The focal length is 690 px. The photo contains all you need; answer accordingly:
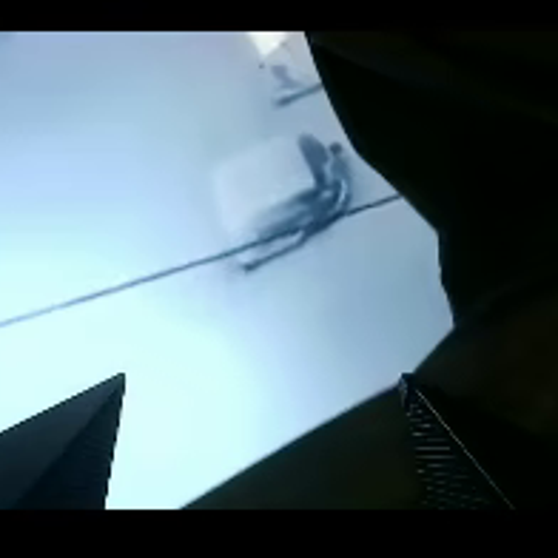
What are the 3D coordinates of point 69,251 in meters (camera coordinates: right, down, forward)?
(-0.098, -0.013, 0.315)

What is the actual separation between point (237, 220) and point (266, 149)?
0.160 ft

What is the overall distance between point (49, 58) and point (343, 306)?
0.200 m

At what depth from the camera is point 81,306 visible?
31.1cm

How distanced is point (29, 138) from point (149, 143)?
2.35 inches

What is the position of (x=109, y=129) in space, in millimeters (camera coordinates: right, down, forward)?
(-85, -76, 342)

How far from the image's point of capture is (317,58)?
419 mm

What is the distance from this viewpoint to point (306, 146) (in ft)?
1.309

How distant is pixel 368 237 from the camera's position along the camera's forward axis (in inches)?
15.88

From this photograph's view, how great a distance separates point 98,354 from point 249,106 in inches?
6.55

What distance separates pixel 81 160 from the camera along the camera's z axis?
0.330 meters

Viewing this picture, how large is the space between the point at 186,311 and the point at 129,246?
4.3 cm

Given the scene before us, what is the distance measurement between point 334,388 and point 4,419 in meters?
0.166

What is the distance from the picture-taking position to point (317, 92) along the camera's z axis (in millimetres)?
413

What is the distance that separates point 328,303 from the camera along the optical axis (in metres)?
0.377

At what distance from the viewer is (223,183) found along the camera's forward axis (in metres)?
0.365

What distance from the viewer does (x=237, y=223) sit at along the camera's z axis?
0.364 m

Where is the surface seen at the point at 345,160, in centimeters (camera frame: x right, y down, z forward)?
(4.0, -7.0, 41.0)
